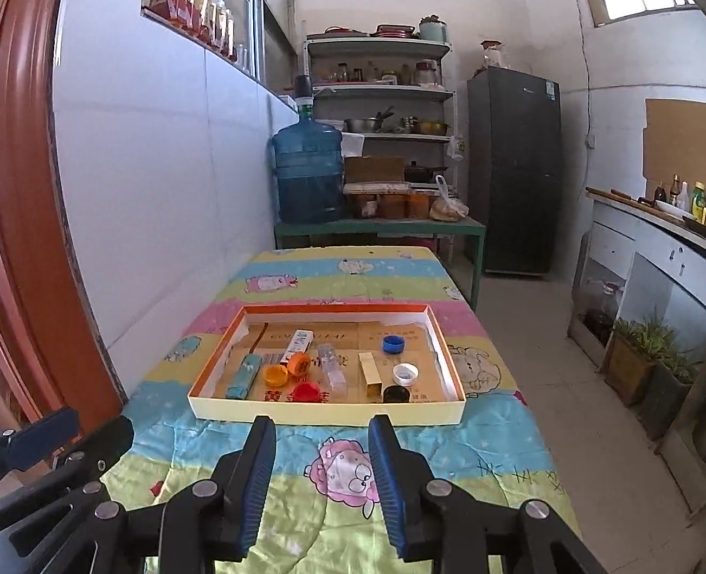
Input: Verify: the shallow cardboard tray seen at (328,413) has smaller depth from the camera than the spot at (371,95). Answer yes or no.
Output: Yes
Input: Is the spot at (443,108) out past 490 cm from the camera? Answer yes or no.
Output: No
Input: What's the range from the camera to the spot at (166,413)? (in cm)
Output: 32.8 cm
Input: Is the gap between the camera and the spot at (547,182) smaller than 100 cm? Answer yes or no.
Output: No
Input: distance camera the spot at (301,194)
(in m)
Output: 1.232 m
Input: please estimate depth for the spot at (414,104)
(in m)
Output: 2.231 m
